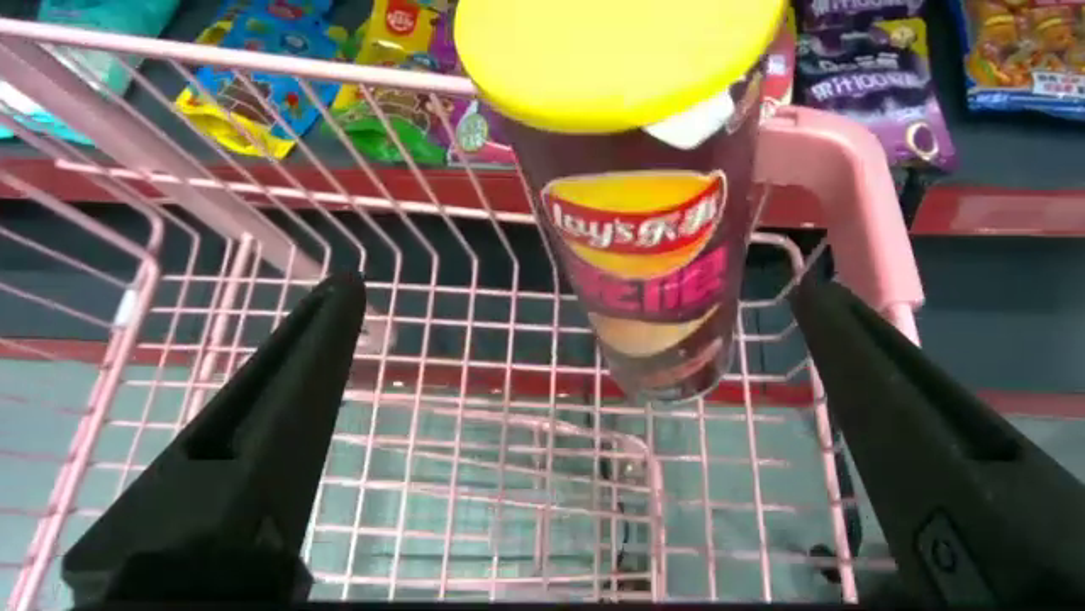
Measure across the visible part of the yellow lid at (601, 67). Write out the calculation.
Real size: about 5.4 cm
Opposite edges: (465, 67), (751, 67)
Size in pixels = 751 - 465 = 286 px
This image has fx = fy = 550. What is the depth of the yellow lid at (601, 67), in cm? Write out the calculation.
Depth = focal length * real size / size in pixels = 550 * 5.4 / 286 = 10.4 cm
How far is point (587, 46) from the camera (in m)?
0.10
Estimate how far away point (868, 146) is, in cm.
19.4
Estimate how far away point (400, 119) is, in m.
0.45
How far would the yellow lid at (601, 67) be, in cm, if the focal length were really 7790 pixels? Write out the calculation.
Depth = focal length * real size / size in pixels = 7790 * 5.4 / 286 = 147.1 cm
